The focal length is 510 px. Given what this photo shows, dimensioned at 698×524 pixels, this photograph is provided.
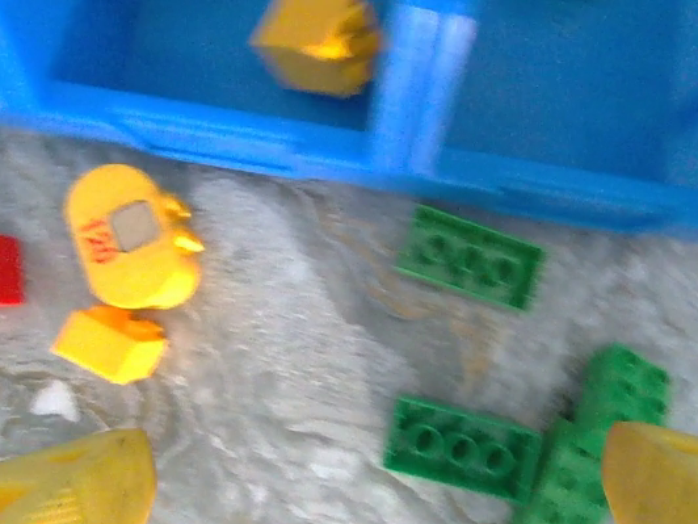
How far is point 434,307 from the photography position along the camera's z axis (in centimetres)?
24.9

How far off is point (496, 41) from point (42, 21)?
202 millimetres

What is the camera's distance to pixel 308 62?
22.3 centimetres

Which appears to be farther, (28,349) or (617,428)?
(28,349)

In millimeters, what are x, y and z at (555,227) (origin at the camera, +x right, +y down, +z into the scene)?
(104, -17, 253)

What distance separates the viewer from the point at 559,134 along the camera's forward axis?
255 millimetres

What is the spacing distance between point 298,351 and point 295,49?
0.136 m

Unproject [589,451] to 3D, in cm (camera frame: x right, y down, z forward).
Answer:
(10.5, 8.3, 21.8)

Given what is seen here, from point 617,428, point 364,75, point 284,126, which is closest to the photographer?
point 617,428

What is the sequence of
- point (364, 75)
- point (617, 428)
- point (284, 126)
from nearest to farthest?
1. point (617, 428)
2. point (284, 126)
3. point (364, 75)

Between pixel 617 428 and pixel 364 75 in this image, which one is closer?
pixel 617 428

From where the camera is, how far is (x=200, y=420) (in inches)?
9.61

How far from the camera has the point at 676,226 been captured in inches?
8.05

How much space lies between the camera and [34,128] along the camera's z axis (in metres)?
0.225

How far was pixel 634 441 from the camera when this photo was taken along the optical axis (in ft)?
0.266

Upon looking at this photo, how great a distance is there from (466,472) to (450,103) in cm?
17.6

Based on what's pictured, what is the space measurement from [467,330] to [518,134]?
0.102 m

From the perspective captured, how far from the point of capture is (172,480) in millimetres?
241

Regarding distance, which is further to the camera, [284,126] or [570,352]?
[570,352]

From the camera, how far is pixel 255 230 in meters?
0.253

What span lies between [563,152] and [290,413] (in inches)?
7.34

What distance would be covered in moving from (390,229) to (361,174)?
52 mm

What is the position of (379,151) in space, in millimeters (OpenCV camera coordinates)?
(12, -41, 190)
